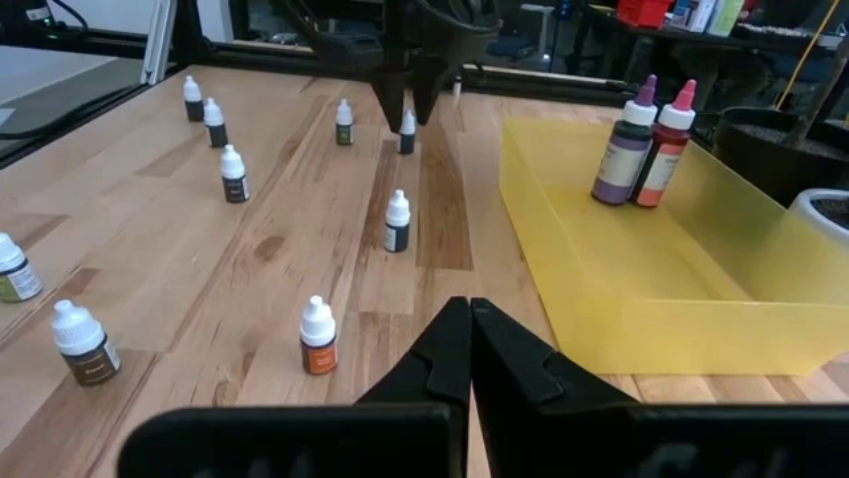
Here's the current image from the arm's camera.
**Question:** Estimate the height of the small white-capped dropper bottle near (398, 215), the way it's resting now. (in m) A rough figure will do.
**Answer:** Around 0.04m.

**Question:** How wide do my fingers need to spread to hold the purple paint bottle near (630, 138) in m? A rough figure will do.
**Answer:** Around 0.04m.

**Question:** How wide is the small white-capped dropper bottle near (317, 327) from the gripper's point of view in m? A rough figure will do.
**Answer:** Around 0.02m.

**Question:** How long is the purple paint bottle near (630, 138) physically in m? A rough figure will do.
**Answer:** Around 0.12m.

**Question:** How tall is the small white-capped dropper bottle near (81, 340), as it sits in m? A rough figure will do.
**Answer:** Around 0.04m.

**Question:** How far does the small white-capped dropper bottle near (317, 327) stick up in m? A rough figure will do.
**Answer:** Around 0.04m.

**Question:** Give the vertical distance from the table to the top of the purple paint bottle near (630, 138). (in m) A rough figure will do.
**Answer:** Around 0.10m.

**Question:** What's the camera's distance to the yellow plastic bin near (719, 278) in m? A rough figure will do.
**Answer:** Around 0.35m.

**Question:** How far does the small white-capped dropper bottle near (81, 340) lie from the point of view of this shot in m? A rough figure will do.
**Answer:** Around 0.21m.

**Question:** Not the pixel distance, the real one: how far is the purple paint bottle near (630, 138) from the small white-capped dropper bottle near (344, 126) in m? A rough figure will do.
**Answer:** Around 0.30m.

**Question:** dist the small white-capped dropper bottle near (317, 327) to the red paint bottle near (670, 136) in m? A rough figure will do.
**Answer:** Around 0.36m.

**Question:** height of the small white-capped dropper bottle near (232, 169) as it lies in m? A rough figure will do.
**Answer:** Around 0.04m.

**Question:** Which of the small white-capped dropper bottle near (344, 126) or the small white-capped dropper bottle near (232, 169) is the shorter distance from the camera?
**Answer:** The small white-capped dropper bottle near (232, 169).

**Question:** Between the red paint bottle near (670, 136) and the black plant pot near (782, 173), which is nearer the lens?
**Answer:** The black plant pot.

